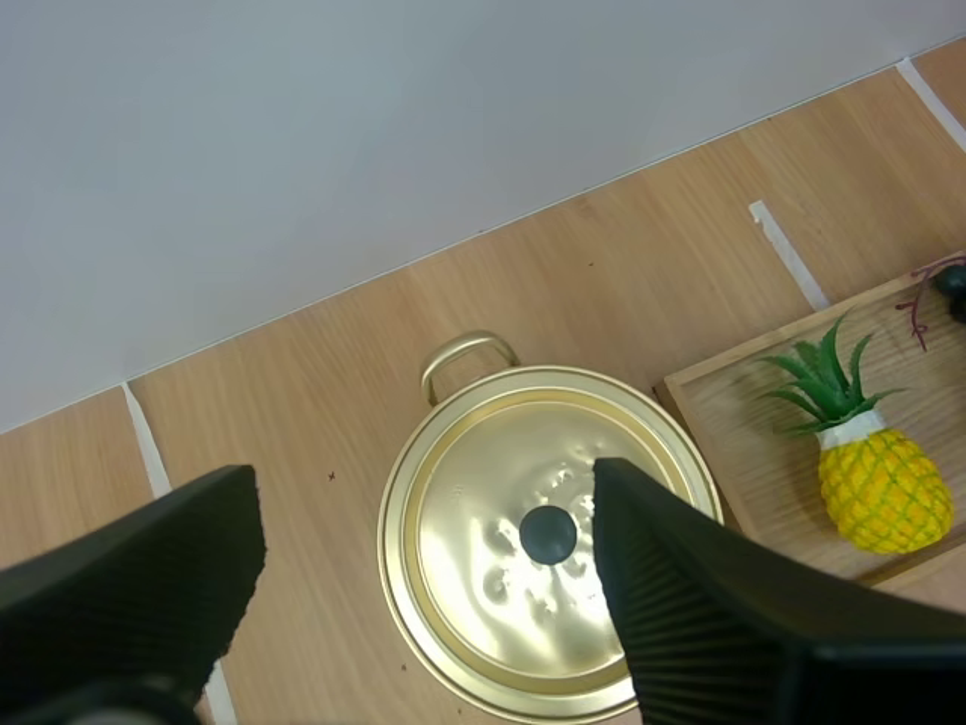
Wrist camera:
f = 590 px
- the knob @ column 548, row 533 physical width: 2.8 cm
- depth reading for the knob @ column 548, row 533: 28.4 cm
